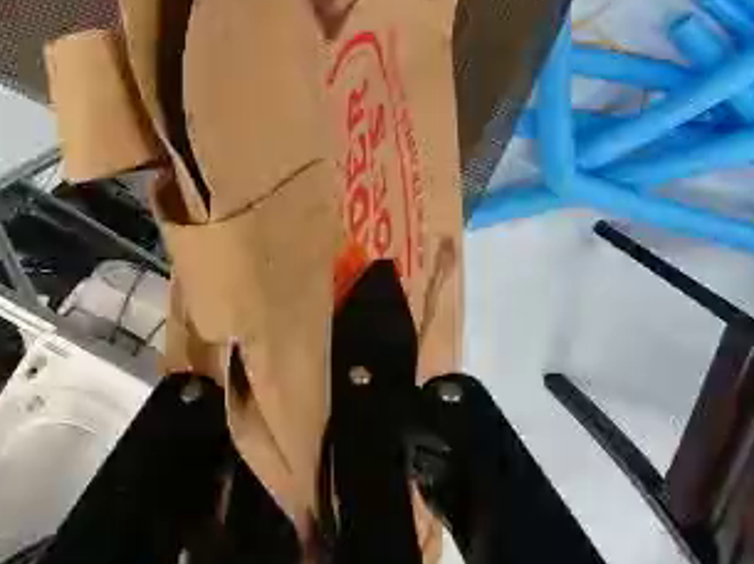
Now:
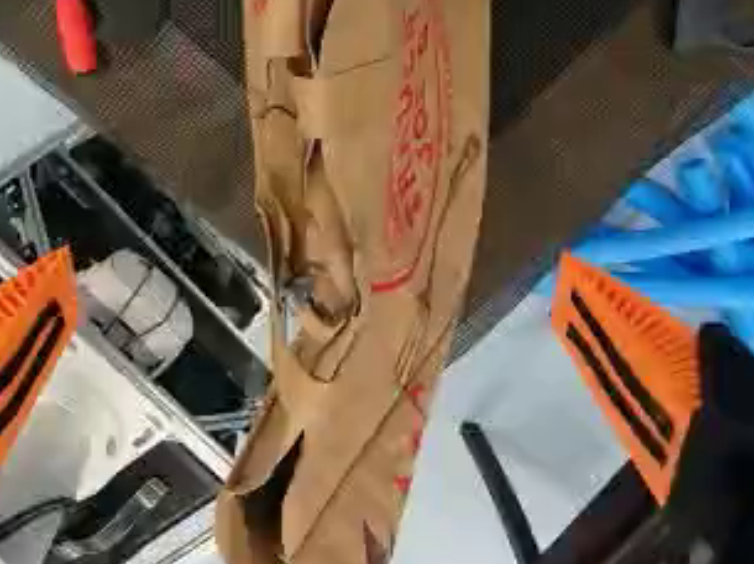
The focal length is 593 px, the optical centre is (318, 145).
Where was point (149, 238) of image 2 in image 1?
[140, 248]
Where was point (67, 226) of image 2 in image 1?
[44, 249]
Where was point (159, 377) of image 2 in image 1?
hidden
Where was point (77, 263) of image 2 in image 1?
[64, 284]
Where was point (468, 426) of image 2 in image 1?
[550, 377]
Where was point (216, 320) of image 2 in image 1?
hidden
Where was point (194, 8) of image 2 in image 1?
out of view
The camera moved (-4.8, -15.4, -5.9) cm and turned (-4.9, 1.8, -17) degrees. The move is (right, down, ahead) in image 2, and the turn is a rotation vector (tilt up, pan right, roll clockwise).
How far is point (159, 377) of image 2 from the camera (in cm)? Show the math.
In image 1: hidden, so can't triangulate
Depth ~ 85.7 cm
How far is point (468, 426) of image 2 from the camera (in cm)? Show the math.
In image 1: (550, 377)
Lens distortion: small
Without the rotation = (550, 377) rotated by (4.9, -1.8, 17) degrees = (455, 371)
Parallax in y = 371 - 426 = -55 px
Pixels from centre = 371 - 145 = 226 px
Depth = (focal length * move down - pixels from centre * move ahead) / parallax = (593 * (-15.4) - 226 * (-5.9)) / (-55) = (-9132.2 - (-1333.4)) / (-55) = -7798.8 / (-55) = 141.8 cm
